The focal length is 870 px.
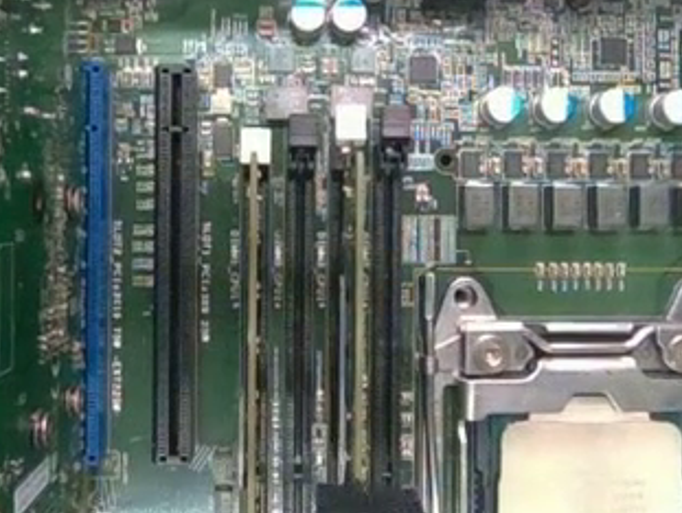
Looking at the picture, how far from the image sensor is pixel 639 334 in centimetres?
20.7

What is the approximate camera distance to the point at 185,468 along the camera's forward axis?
0.20 m

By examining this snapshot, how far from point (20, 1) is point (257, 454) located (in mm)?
112

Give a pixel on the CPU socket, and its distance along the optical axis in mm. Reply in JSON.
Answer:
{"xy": [588, 498], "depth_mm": 205}

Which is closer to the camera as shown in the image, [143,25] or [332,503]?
[332,503]

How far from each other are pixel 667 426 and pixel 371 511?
90 mm

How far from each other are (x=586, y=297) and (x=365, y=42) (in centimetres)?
8.0

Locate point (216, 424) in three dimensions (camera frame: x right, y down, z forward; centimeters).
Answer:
(-2.9, 3.9, 20.5)

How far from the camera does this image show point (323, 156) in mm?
200

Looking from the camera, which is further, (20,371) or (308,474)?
(308,474)

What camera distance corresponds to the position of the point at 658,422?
0.21 metres

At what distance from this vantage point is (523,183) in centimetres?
20.3

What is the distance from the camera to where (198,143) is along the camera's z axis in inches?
7.92

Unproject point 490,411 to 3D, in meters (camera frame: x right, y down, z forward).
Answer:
(0.034, 0.035, 0.203)

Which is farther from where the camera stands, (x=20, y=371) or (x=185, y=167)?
(x=185, y=167)

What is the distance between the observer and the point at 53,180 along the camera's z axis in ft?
0.54

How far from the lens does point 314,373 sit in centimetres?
20.5

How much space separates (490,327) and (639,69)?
0.236ft
